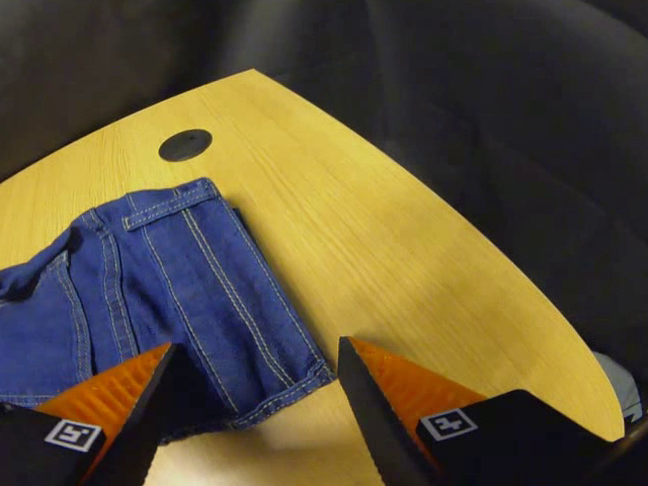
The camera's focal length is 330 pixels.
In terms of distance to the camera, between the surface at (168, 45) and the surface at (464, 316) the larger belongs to the surface at (168, 45).
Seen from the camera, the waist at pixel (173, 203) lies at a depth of 6.9 in.
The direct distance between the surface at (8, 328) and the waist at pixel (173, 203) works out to 6.0 in.
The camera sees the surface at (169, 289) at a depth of 6.0 in.
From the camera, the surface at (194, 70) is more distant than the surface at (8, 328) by 9.2 in.
